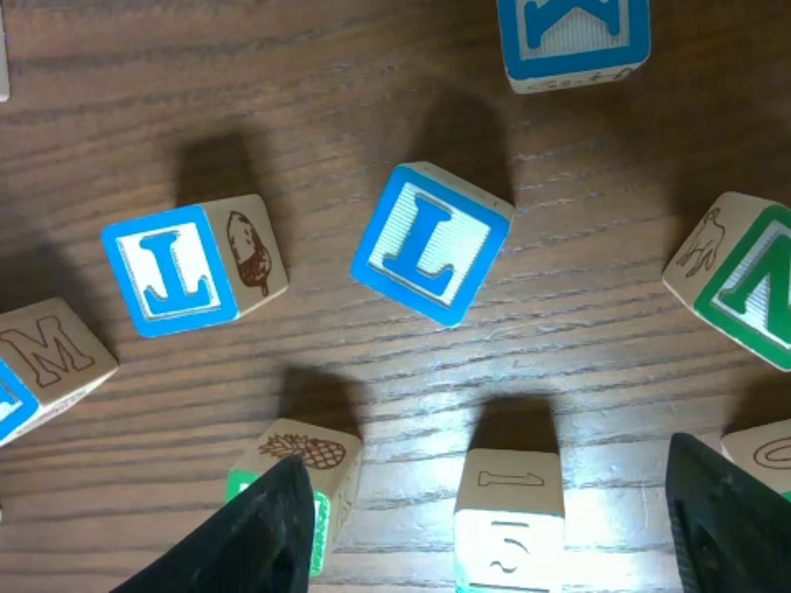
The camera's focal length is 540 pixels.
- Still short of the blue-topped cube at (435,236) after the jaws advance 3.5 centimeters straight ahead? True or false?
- true
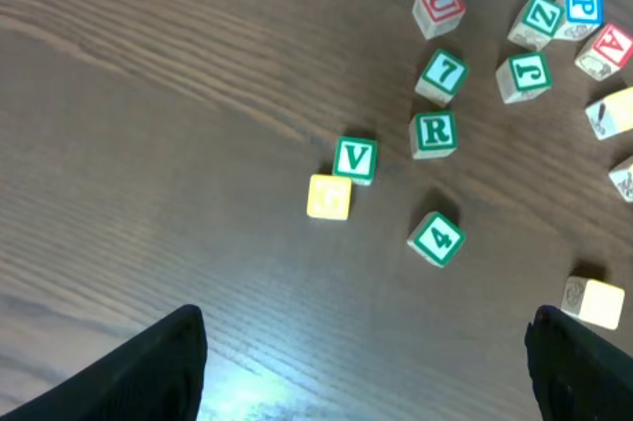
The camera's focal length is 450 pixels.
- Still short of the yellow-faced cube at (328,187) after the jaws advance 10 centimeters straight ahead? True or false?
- true
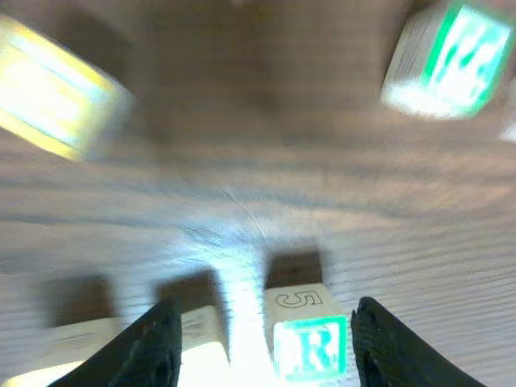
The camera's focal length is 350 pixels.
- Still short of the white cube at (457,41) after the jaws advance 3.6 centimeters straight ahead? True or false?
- true
